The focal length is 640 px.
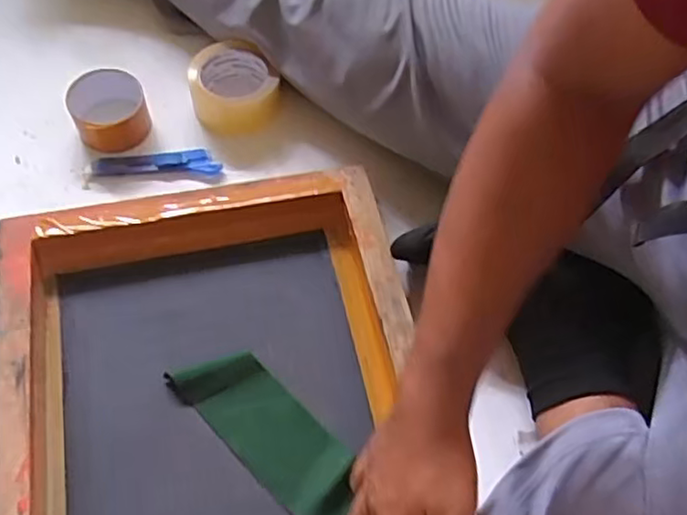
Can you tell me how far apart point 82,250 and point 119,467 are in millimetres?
206

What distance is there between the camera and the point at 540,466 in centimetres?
51.6

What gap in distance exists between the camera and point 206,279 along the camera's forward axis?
0.609 meters

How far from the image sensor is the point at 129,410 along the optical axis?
0.551 m

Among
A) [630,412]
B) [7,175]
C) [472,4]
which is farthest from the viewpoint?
[7,175]

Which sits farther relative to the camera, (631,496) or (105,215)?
(105,215)

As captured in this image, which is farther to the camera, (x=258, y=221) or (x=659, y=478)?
(x=258, y=221)

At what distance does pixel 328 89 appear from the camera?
0.648 metres

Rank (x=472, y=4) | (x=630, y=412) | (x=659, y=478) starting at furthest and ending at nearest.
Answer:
(x=472, y=4), (x=630, y=412), (x=659, y=478)

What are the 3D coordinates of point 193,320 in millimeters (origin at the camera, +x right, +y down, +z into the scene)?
(-141, 59, 596)

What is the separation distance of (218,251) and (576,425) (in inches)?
14.09

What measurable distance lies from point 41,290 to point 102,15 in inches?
15.16

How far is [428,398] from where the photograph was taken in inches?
16.59

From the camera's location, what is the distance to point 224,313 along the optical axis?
1.977ft

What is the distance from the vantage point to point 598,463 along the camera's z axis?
48.9 cm

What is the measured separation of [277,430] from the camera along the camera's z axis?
55.0cm

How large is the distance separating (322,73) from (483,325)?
340 mm

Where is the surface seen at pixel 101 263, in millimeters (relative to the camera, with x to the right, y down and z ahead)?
(-230, 6, 606)

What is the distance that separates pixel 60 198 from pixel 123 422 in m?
0.255

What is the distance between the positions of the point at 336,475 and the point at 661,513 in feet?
0.802

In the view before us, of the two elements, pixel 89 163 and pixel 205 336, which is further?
pixel 89 163

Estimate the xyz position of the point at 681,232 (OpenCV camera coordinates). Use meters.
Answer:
(0.243, -0.018, 0.459)

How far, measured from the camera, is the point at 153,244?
61.5 centimetres
